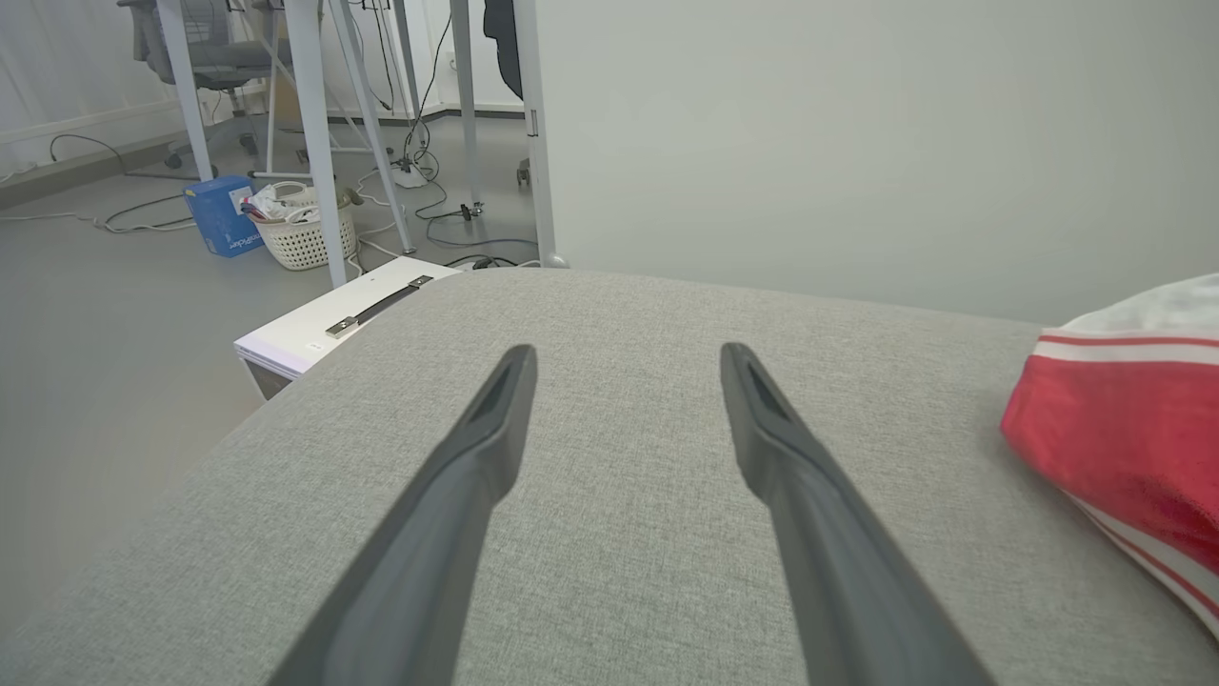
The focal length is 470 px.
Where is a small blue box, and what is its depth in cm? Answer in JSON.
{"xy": [213, 196], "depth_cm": 125.9}
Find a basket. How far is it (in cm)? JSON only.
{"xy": [293, 241], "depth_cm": 120.0}
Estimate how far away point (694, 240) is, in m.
0.642
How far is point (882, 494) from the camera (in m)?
0.218
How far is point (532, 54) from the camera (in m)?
0.578
